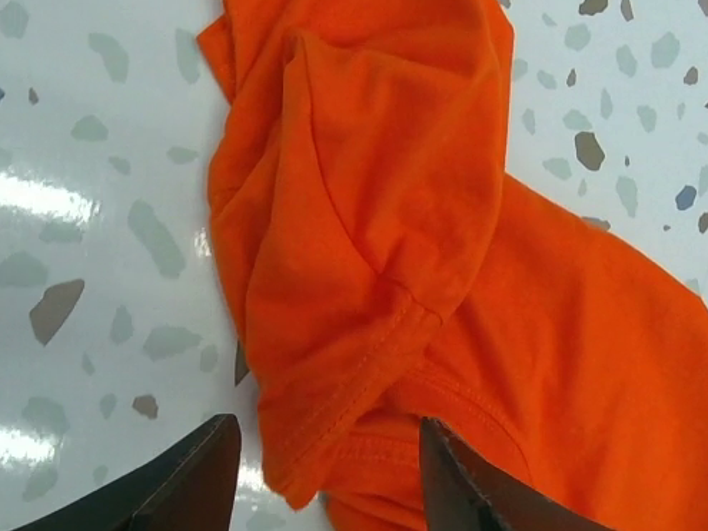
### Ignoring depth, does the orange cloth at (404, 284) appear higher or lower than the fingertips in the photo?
higher

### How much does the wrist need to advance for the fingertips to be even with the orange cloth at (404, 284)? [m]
0.084 metres

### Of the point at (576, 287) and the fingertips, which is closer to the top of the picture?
the point at (576, 287)

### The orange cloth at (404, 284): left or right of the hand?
right

